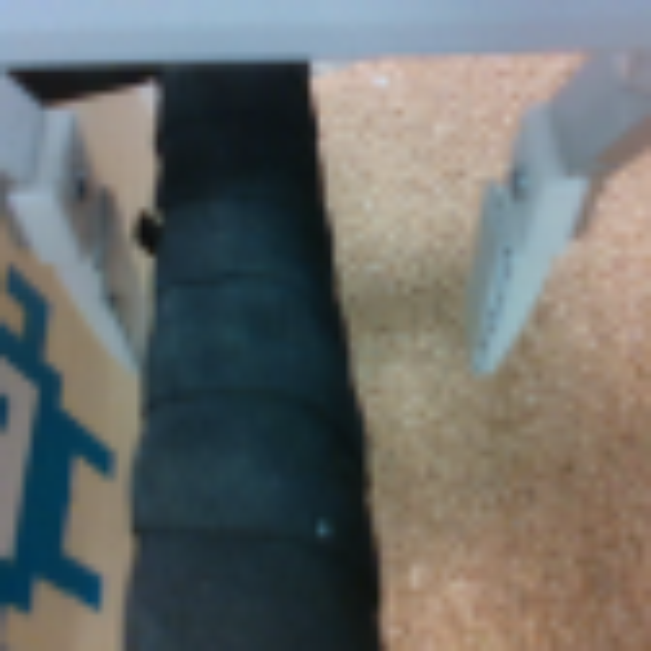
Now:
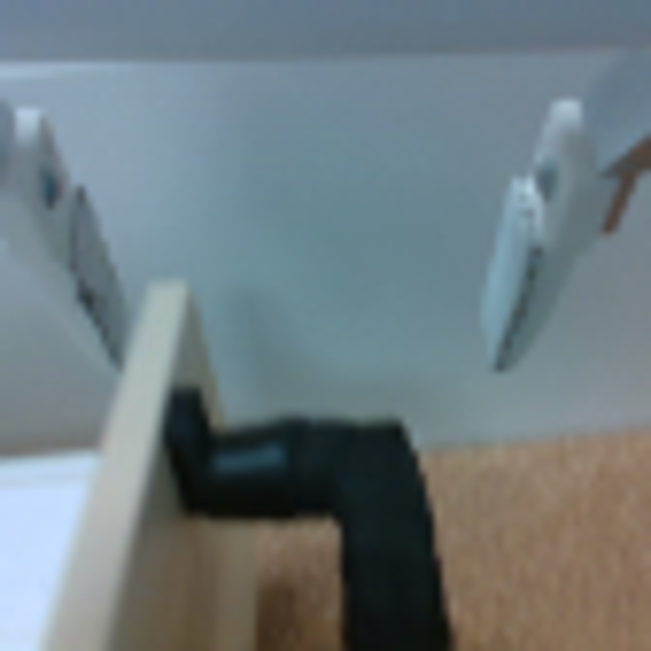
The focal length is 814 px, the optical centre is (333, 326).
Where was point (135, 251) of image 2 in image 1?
out of view
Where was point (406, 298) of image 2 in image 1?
out of view
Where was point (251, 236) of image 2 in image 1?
out of view
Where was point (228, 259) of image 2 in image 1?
out of view
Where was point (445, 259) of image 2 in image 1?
out of view
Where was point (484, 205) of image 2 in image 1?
out of view
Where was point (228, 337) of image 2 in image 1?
out of view
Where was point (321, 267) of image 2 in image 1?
out of view
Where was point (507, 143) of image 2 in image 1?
out of view
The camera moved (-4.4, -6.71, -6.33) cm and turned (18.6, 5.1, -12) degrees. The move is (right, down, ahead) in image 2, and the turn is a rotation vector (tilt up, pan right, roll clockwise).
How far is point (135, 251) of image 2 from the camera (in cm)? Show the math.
Match in image 1: out of view, so can't triangulate
Depth ≈ 40.5 cm
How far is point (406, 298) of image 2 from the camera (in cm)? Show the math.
Match in image 1: out of view, so can't triangulate
Depth ≈ 43.0 cm
